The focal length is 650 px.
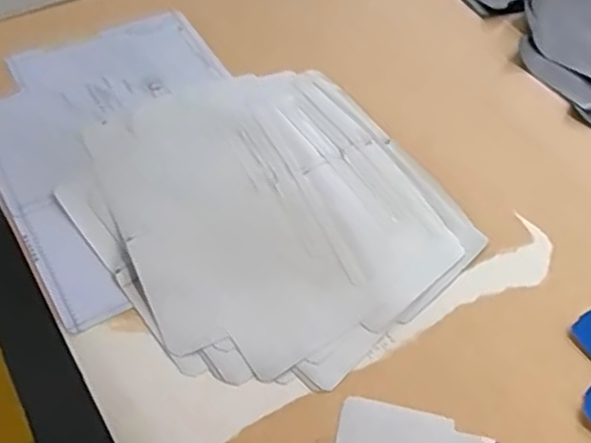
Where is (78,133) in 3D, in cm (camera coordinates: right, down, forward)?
(-20.0, -8.1, 60.2)

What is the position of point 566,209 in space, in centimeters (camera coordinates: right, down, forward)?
(25.0, -1.1, 60.0)

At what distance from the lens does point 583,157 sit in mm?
640

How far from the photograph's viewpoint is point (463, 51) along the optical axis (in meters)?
0.72

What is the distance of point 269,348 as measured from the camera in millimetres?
493

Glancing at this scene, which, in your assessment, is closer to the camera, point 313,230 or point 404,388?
point 404,388

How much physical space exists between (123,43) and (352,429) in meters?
0.45

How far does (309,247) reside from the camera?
0.54 meters

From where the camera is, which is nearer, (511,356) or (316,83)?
(511,356)

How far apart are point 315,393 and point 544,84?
428mm

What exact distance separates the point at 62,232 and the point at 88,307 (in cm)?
7.6

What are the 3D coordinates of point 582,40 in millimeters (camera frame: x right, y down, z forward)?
(322, -204, 735)

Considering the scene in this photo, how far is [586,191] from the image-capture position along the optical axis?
24.18 inches

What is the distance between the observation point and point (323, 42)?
0.71 meters

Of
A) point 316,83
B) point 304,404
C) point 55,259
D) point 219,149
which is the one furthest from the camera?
point 316,83

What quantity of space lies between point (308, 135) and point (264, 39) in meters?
0.17

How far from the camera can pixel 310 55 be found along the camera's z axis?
707 mm

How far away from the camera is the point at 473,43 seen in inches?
28.56

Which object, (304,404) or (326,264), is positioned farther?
(326,264)

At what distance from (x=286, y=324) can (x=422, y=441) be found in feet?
0.43

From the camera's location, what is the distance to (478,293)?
0.54 m

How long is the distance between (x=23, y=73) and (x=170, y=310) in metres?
0.30

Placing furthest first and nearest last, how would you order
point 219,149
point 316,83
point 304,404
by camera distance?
point 316,83
point 219,149
point 304,404
